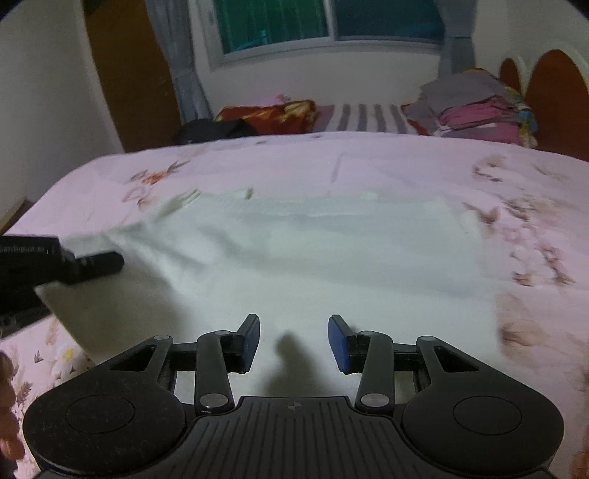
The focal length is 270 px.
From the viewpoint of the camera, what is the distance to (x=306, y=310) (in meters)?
0.21

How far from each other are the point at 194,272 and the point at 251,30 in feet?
6.59

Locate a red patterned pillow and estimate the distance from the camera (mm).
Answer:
[272, 114], 1284 mm

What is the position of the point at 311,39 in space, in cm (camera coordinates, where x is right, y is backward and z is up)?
(12.9, -142.6, 145.0)

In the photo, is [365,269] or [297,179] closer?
[365,269]

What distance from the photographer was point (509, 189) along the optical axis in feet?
0.96

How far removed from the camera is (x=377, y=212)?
0.943 feet

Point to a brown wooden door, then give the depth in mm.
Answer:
(129, 81), 1716 mm

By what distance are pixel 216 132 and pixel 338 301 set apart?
3.714ft

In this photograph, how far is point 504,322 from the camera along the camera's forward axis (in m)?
0.17

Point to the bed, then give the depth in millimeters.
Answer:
[368,162], 375 millimeters

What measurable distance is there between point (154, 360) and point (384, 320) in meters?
0.17

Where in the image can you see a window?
(331, 18)

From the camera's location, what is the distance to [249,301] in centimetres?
22.3

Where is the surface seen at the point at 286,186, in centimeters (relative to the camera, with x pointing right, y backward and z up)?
(-0.7, -35.6, 9.0)

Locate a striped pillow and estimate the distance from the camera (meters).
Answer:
(364,116), 1.398 meters

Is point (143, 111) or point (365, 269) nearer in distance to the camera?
point (365, 269)

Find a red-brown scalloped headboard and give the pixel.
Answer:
(552, 92)

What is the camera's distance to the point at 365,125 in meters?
1.27

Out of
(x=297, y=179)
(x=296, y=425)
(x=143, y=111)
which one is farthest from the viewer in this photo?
(x=143, y=111)

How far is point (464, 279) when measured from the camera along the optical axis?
0.676 ft

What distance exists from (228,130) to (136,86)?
1.53 metres

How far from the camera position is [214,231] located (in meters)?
0.30
